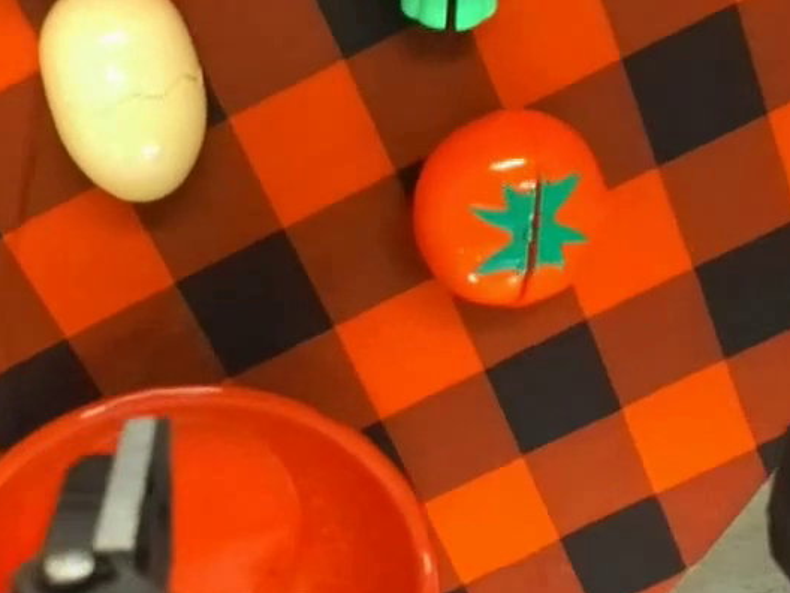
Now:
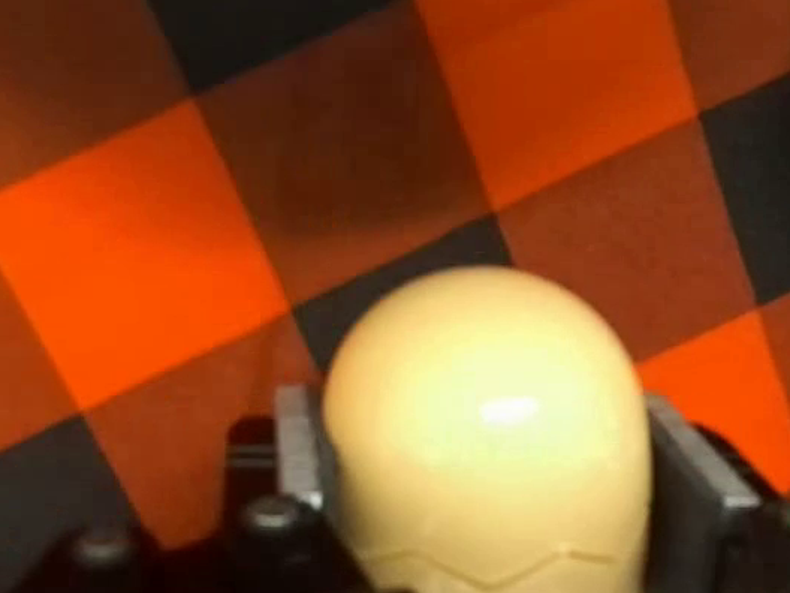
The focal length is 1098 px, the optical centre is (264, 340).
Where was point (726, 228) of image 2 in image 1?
[315, 10]
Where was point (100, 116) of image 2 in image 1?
out of view
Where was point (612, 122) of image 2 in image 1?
out of view
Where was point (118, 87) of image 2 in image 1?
out of view
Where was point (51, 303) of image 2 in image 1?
out of view
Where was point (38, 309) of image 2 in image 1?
out of view
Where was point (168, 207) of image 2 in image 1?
out of view
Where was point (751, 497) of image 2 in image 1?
on the gripper
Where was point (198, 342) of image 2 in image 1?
out of view
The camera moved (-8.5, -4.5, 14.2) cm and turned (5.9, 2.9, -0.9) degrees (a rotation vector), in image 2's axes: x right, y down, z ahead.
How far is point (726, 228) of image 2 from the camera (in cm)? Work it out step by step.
Match in image 1: (315, 10)
Lens distortion: small
Corrected for the turn = (315, 10) rotated by (-5.9, -2.9, 0.9) degrees = (263, 131)
Parallax in x = 263 - 726 = -463 px
Pixels from centre = 263 - 264 = -1 px
Depth = (focal length * move right - pixels from centre * move ahead) / parallax = (1098 * (-8.5) - (-1) * 14.2) / (-463) = (-9333 - (-14.2)) / (-463) = -9318.8 / (-463) = 20.1 cm
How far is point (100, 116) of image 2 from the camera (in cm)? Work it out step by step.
Match in image 1: out of view, so can't triangulate
Depth: about 17.8 cm
